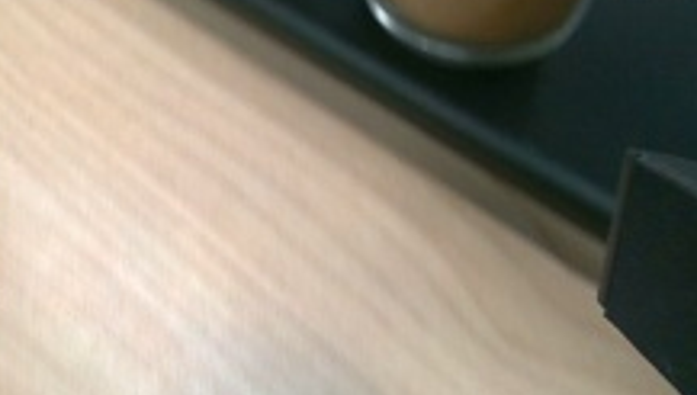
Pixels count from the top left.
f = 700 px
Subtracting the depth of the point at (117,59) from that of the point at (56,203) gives -1 inch.
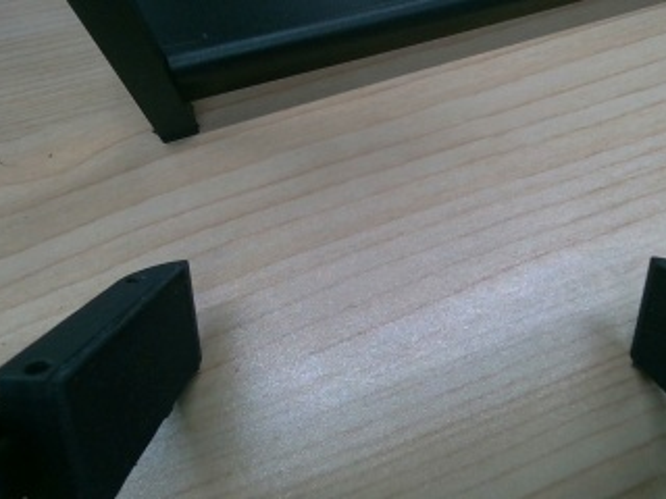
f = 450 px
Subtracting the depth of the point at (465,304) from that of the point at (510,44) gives 1 inch.
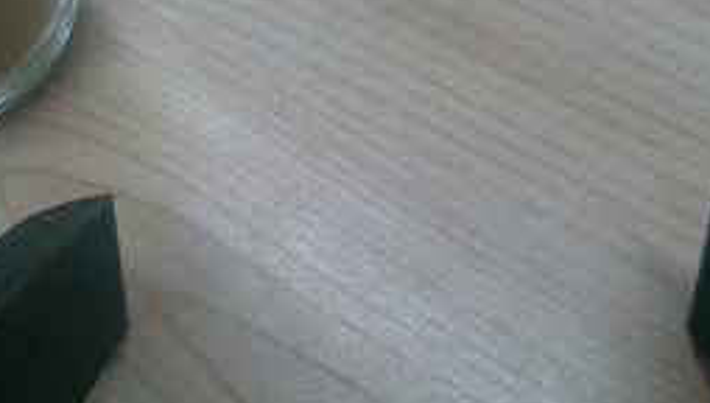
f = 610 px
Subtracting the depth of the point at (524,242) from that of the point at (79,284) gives -1 inch.
